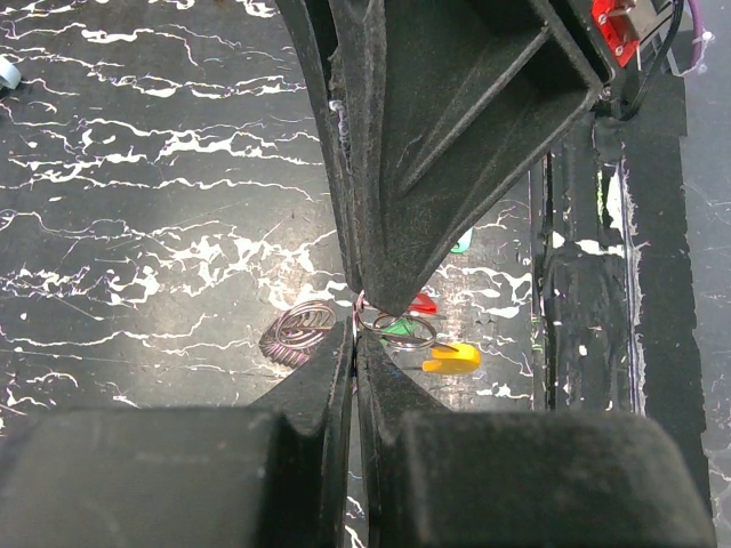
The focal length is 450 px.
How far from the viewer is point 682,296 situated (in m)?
0.37

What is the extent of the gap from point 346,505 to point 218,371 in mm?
139

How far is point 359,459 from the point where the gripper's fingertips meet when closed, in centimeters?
21.9

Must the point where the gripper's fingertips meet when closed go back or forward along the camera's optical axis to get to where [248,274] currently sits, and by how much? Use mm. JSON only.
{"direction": "forward", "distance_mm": 219}

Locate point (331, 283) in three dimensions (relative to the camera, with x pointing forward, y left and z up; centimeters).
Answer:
(36.8, 2.1, -0.5)

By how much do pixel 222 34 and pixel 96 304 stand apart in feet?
0.90

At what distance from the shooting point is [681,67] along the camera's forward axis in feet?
1.39

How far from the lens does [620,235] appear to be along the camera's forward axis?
0.38 m

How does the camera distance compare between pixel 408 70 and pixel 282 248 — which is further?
pixel 282 248

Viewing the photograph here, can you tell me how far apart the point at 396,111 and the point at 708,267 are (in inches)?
15.81

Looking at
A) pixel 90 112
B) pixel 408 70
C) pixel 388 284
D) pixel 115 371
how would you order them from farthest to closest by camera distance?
1. pixel 90 112
2. pixel 115 371
3. pixel 388 284
4. pixel 408 70

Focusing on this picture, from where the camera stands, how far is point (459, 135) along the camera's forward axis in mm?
115

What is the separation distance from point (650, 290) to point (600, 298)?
43 mm

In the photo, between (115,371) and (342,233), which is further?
(115,371)

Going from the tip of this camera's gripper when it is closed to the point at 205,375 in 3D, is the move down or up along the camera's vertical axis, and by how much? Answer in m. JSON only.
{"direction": "down", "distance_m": 0.058}

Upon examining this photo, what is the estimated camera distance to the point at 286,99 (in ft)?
1.34

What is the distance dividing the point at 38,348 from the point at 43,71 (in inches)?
10.17

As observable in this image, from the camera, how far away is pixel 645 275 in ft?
1.23

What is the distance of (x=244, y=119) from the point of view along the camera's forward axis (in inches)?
15.85

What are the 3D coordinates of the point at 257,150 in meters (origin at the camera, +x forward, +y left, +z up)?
(0.395, 0.088, 0.112)

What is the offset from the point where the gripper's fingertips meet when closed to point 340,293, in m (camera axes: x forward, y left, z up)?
(0.217, 0.011, 0.005)

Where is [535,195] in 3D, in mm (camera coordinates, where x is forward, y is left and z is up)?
(392, -156, 71)

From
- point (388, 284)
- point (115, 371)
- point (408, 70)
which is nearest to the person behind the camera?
point (408, 70)

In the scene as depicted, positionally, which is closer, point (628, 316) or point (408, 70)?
point (408, 70)

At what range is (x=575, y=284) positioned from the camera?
14.73 inches

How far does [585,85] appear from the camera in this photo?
10.8 cm

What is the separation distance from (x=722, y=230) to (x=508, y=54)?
0.40 m
